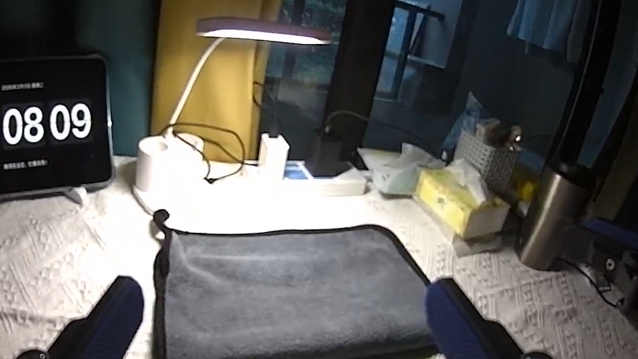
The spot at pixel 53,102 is twelve centimetres above the table.
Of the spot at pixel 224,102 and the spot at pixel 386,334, the spot at pixel 224,102 is higher.
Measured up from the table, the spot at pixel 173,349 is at two centimetres.
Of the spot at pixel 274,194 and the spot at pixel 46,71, the spot at pixel 274,194 is lower.
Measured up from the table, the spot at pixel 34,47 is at eighteen centimetres.
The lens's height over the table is twenty-eight centimetres.
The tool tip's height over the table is nineteen centimetres.
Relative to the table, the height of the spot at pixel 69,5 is twenty-four centimetres.
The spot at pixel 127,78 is thirteen centimetres above the table.
